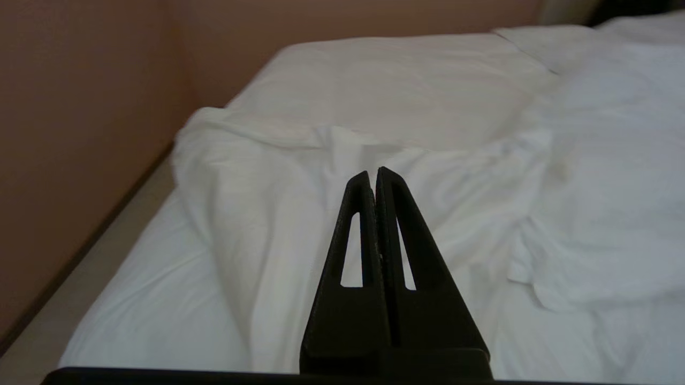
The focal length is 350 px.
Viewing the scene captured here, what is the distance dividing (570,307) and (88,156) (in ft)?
5.82

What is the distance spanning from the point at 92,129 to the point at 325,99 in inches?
44.07

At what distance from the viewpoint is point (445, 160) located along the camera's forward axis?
50.6 cm

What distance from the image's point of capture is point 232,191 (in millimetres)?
622

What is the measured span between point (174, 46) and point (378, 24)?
1.31m

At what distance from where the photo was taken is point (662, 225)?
47.1 centimetres

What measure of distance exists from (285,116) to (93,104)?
1.07 meters

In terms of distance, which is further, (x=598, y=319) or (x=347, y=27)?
(x=347, y=27)

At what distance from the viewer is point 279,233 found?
20.73 inches

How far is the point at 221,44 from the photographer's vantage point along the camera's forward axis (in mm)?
2299

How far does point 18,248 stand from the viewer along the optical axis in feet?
3.88

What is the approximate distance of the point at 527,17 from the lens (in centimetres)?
221.6

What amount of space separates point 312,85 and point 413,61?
450 mm

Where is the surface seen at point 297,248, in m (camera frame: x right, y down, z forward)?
(-0.065, 0.076, 0.506)

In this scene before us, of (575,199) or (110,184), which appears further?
(110,184)

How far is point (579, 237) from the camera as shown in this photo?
1.536 ft

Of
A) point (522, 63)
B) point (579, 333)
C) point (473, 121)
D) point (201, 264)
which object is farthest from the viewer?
point (522, 63)

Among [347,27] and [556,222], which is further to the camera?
[347,27]

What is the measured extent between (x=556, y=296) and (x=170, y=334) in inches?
21.13

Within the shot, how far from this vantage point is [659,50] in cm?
76.6

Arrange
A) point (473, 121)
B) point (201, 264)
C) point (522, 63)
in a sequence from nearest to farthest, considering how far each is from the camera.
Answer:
point (201, 264), point (473, 121), point (522, 63)

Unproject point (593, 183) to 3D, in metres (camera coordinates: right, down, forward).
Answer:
(0.368, -0.019, 0.505)

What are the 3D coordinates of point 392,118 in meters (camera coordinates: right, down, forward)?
(0.144, -0.223, 0.997)
